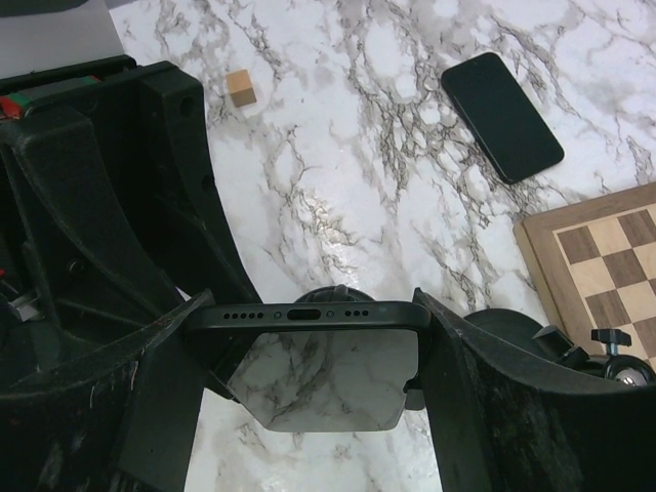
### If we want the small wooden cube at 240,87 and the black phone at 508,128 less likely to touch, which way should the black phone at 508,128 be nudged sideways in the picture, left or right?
Right

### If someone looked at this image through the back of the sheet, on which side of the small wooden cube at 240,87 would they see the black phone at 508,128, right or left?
Left

